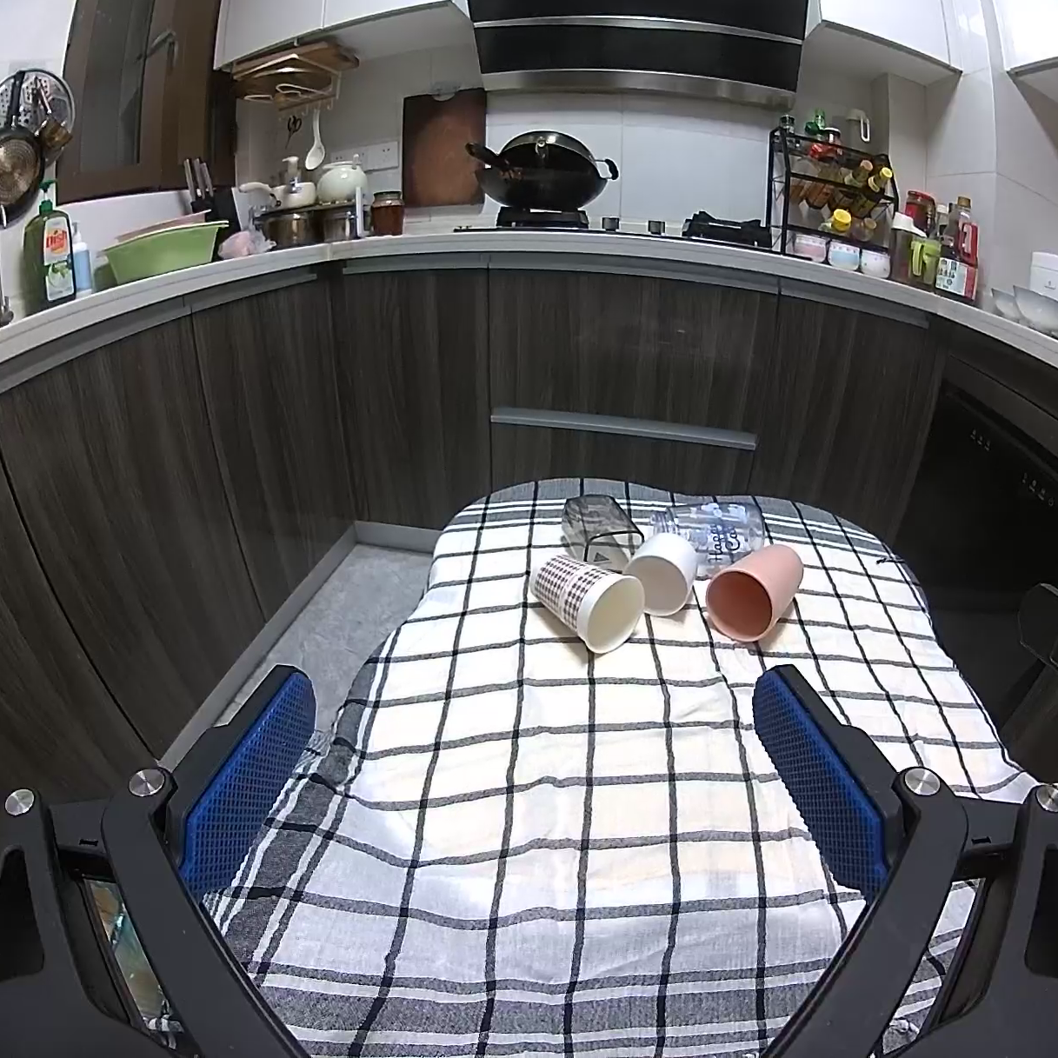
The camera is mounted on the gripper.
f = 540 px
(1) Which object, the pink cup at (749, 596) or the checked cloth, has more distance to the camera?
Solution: the pink cup
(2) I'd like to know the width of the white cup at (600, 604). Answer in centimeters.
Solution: 6.2 centimeters
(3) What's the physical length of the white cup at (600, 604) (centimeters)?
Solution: 10.0 centimeters
